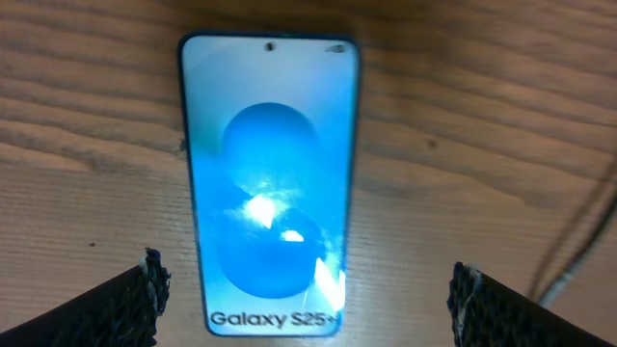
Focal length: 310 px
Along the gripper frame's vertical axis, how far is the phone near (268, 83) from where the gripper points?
4.9 cm up

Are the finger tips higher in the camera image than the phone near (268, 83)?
no

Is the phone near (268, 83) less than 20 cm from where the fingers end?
yes

